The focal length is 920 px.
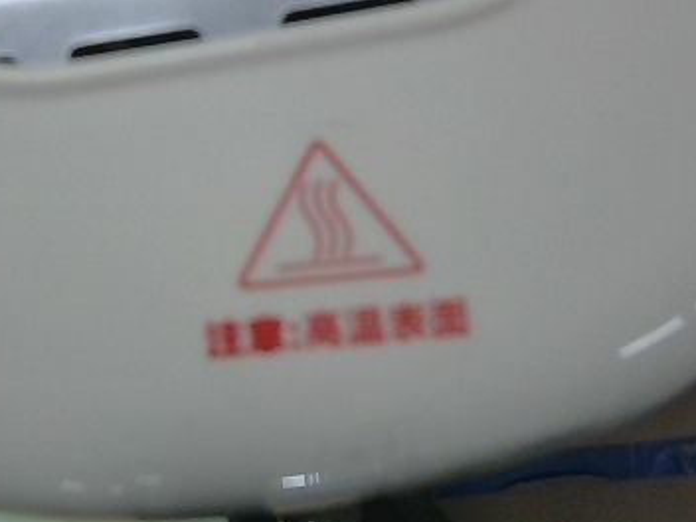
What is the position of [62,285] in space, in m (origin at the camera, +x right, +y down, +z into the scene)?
(-0.028, 0.002, 0.089)

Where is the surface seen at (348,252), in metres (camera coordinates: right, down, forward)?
(0.000, -0.001, 0.090)

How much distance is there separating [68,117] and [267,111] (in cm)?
2.0

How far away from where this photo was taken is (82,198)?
8.8 cm

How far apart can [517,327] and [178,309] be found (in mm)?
33

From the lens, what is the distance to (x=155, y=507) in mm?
96

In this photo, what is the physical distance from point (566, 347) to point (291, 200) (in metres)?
0.031

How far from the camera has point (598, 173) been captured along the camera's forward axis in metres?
0.092

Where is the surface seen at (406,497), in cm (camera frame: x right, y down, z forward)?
(0.9, 3.6, 14.7)

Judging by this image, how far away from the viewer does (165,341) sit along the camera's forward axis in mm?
90

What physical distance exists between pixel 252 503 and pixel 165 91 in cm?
4.3

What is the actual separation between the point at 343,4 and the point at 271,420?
42 mm

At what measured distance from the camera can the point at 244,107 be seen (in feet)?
0.288

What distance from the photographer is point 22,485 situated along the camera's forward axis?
0.308 ft

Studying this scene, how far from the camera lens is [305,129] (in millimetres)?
88

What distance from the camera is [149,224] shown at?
0.088 metres

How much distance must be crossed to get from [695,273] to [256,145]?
1.78 inches

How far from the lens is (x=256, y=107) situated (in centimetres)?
8.8
